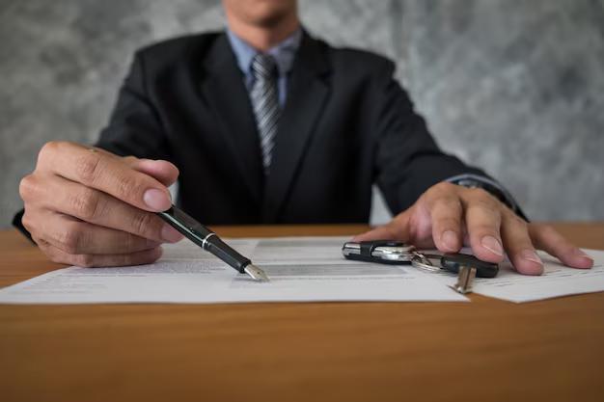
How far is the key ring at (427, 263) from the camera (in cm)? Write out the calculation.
Endpoints: (411, 262), (442, 269)
Actual size ~ 3.0 cm
Apparent size = sqrt((442 - 411)**2 + (269 - 262)**2) = 32 px
Focal length ~ 460 px
Depth = focal length * actual size / apparent size = 460 * 3.0 / 32 = 43.1 cm
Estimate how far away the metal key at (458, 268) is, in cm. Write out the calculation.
Endpoints: (415, 251), (492, 278)
Actual size ~ 6.9 cm
Apparent size = sqrt((492 - 415)**2 + (278 - 251)**2) = 82 px
Depth = focal length * actual size / apparent size = 460 * 6.9 / 82 = 38.7 cm
